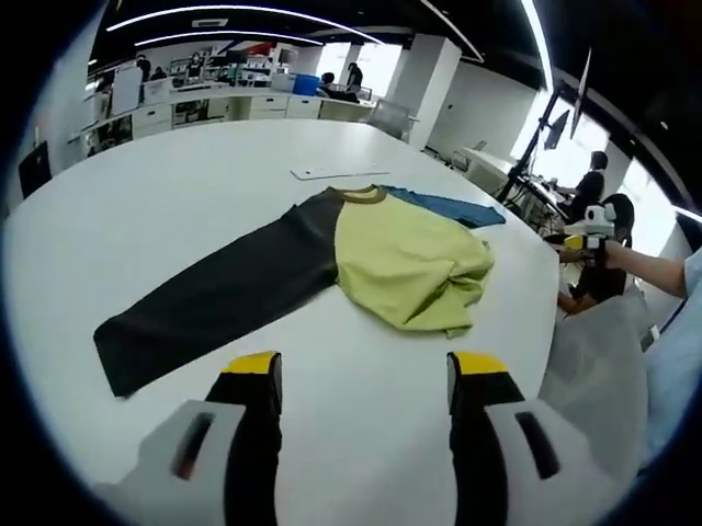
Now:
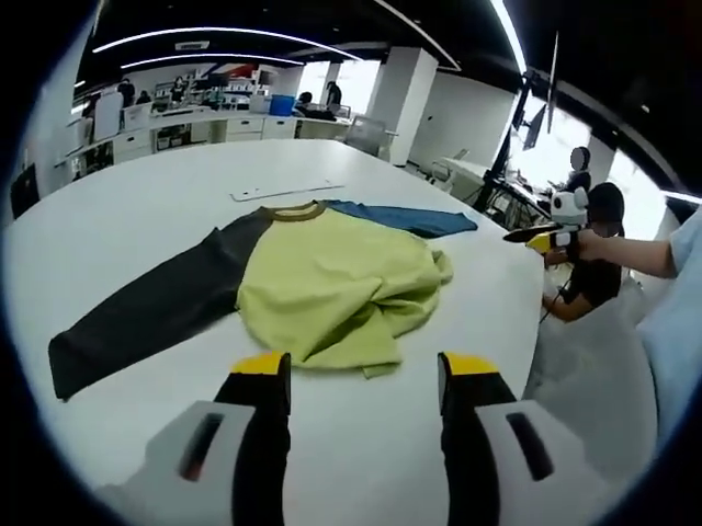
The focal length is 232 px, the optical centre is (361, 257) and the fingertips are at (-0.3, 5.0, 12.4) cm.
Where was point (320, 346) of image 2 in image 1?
[415, 313]
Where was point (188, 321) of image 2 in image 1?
[285, 296]
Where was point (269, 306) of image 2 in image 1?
[368, 280]
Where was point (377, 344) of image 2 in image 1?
[455, 311]
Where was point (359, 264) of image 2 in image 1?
[428, 247]
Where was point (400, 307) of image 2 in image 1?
[466, 284]
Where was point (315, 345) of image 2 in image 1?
[412, 312]
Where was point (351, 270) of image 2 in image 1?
[422, 252]
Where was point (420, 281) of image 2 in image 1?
[482, 264]
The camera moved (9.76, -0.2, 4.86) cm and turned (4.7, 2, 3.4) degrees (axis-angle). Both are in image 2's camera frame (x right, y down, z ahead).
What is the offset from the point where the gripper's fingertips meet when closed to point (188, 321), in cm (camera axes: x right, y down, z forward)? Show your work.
In image 1: (285, 296)
Lens distortion: too large to triangulate
Depth by eye ≈ 17.9 cm
Right of the camera ≈ -17.6 cm
Down from the camera ≈ 6.5 cm
From the fingertips = (right, down, depth) - fingertips = (-17.6, 6.5, 17.9) - (-0.3, 5.0, 12.4) = (-17.3, 1.5, 5.5) cm
Would the fingertips close on that exact spot? no
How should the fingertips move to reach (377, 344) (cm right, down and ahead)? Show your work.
In image 1: (455, 311)
Lens distortion: too large to triangulate
Depth by eye ≈ 21.9 cm
Right of the camera ≈ 1.6 cm
Down from the camera ≈ 8.7 cm
From the fingertips = (right, down, depth) - fingertips = (1.6, 8.7, 21.9) - (-0.3, 5.0, 12.4) = (1.9, 3.7, 9.5) cm
Would the fingertips close on that exact spot? no
